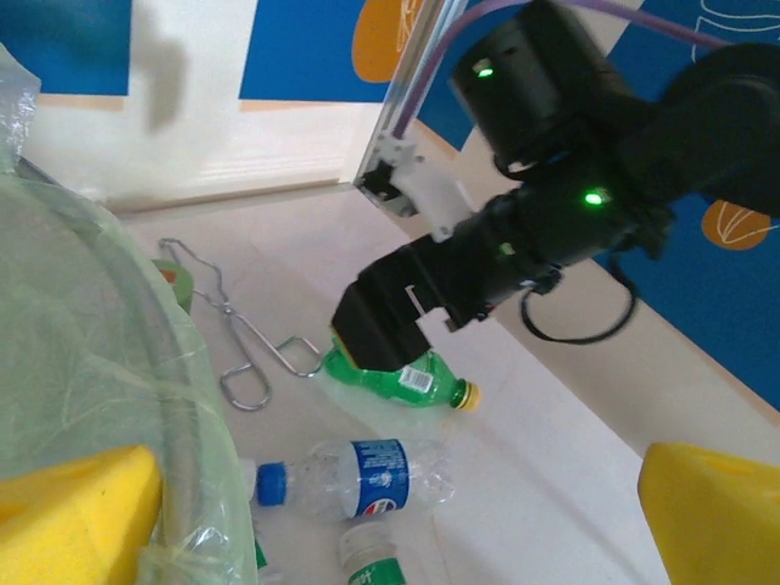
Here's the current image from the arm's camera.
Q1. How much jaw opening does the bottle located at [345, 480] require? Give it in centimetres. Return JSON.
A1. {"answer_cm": 6}

